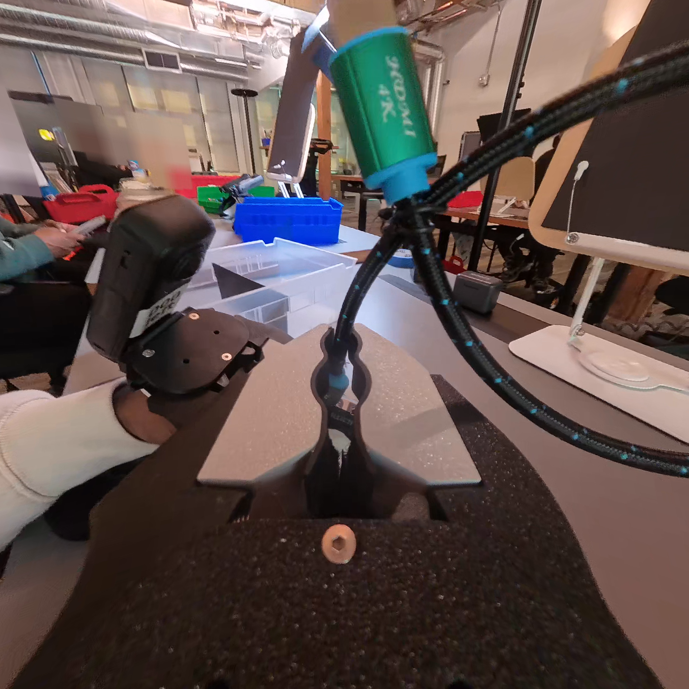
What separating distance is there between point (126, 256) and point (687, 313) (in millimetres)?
2167

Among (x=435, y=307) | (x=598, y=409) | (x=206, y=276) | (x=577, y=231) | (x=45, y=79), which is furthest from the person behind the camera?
(x=45, y=79)

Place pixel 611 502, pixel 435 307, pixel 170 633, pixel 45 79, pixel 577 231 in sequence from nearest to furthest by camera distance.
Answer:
pixel 170 633, pixel 435 307, pixel 611 502, pixel 577 231, pixel 45 79

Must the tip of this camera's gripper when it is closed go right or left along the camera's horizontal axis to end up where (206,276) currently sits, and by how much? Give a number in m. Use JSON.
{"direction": "left", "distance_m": 0.244}

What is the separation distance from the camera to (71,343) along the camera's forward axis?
2.844 ft

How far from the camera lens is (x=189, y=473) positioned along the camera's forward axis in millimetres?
65

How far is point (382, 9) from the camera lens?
0.067 m

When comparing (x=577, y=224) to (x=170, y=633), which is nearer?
(x=170, y=633)

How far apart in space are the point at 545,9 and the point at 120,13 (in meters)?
5.636

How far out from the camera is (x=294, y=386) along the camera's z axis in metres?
0.090

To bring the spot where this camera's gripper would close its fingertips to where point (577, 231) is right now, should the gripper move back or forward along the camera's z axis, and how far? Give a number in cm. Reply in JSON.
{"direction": "forward", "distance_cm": 21.2}

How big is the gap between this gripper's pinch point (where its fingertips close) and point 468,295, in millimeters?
471

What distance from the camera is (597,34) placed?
3256 millimetres

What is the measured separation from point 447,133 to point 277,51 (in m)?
3.224

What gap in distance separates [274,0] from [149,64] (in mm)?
2893

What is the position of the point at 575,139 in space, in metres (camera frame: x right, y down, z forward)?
(0.288, -0.256, 0.360)

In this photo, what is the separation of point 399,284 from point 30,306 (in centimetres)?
97.5

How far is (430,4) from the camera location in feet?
12.589

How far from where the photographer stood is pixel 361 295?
0.103m

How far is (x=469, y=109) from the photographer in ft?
15.030

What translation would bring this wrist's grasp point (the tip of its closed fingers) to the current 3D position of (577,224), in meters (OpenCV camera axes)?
(0.290, -0.140, 0.212)

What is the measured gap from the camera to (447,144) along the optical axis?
499.7 centimetres

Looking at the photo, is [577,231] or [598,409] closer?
[598,409]

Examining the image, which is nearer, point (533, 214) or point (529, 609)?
point (529, 609)

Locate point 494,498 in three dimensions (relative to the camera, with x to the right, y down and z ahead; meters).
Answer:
(0.032, 0.033, 0.062)

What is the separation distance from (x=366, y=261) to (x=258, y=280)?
525 millimetres

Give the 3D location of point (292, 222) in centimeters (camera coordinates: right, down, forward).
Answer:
(-14.2, -33.3, 79.1)
